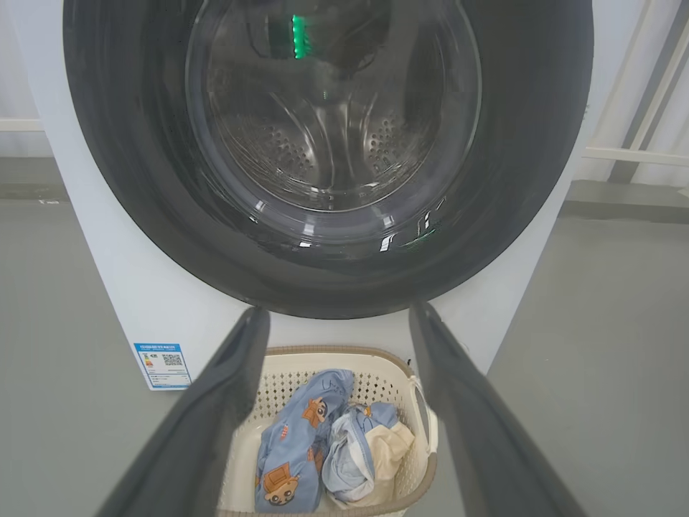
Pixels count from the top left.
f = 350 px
### Tell me how far into the scene the cream basket @ (x=362, y=365) sits, measured from the camera. In meters, please.
0.475 m

### Say how far the blue label sticker @ (x=163, y=365) is from the cream basket @ (x=362, y=365). In meters, please.
0.278 m

### Tell me the distance between the camera and the blue label sticker @ (x=163, y=365). In meters, please.
0.498 m

